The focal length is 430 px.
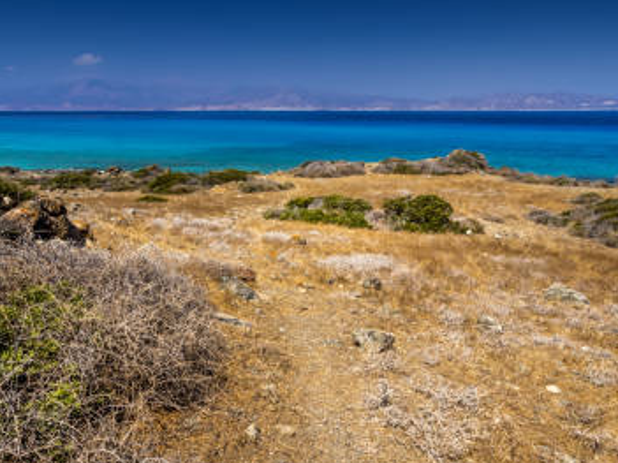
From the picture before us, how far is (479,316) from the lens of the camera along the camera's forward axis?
371 inches

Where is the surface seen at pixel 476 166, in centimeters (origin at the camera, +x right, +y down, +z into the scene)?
(1708, -684, 4629)

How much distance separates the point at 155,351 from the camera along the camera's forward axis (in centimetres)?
509

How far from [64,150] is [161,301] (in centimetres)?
7241

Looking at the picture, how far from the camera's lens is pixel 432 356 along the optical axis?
7.51 metres

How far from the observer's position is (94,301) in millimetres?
5116

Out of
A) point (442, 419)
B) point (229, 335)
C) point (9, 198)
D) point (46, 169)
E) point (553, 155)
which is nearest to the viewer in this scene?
point (442, 419)

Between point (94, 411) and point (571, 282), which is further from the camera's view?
point (571, 282)

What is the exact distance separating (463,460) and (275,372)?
2.70m

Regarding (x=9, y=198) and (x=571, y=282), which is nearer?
(x=9, y=198)

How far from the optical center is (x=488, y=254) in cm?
1424

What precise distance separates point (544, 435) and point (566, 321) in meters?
4.41

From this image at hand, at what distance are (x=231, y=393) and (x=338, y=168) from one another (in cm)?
3913

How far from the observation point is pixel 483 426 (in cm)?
581

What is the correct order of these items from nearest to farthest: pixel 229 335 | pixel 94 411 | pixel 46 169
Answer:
1. pixel 94 411
2. pixel 229 335
3. pixel 46 169

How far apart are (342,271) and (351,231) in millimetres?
5184

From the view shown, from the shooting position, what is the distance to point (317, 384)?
648 cm

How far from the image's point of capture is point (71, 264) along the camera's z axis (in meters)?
5.92

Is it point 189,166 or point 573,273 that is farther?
point 189,166

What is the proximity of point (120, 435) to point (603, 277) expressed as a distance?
42.4ft

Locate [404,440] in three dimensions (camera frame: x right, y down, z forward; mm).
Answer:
(1108, 2506, 5423)

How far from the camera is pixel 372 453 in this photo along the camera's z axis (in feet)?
17.0

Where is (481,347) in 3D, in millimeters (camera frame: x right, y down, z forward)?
(3027, 2056, 8118)
